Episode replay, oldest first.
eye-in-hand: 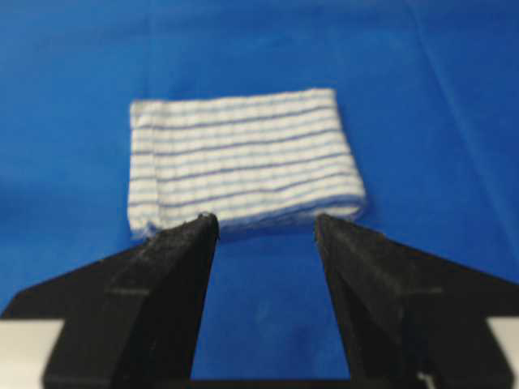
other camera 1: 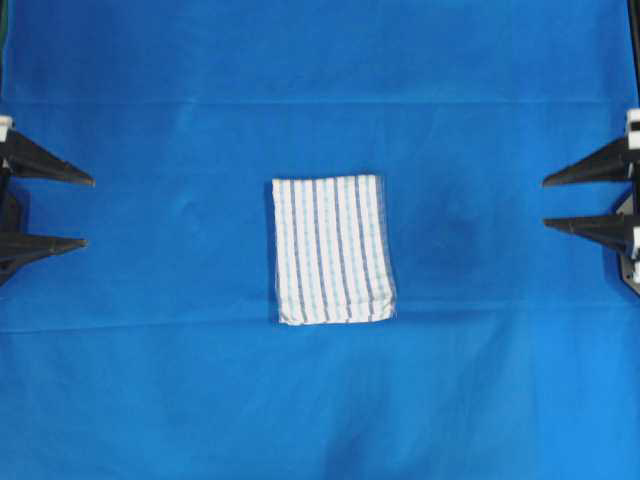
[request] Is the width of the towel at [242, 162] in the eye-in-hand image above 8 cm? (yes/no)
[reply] yes
